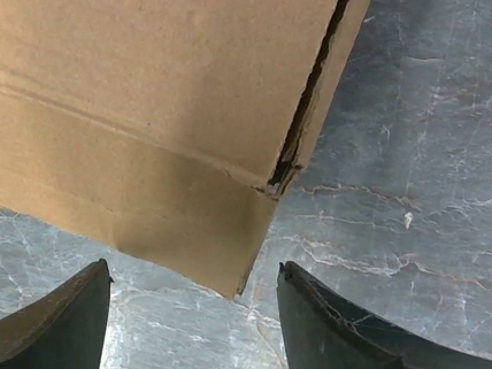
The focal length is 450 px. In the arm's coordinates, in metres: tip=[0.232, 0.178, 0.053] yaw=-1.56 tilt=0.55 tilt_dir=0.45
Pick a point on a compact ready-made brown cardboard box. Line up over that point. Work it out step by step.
Compact ready-made brown cardboard box: at (130, 94)
Spot straight below the gripper: (220, 221)
Error right in the picture ≈ -0.010 m
Error up in the picture ≈ 0.060 m
Picture right, in the arm's axes = (cos(yaw), sin(yaw)) = (cos(-1.56), sin(-1.56)) = (0.011, -1.000)
Picture up, in the arm's axes = (-sin(yaw), cos(yaw)) = (1.000, 0.011)
Move = error right * picture right + error up * picture up = -0.010 * (0.011, -1.000) + 0.060 * (1.000, 0.011) = (0.060, 0.011) m
New position = tip + move = (0.232, 0.178) + (0.060, 0.011) = (0.292, 0.189) m
Length of the move = sqrt(0.060^2 + 0.011^2) = 0.061 m
Lined up before the move (within 0.02 m)? 0.061 >= 0.02, so no
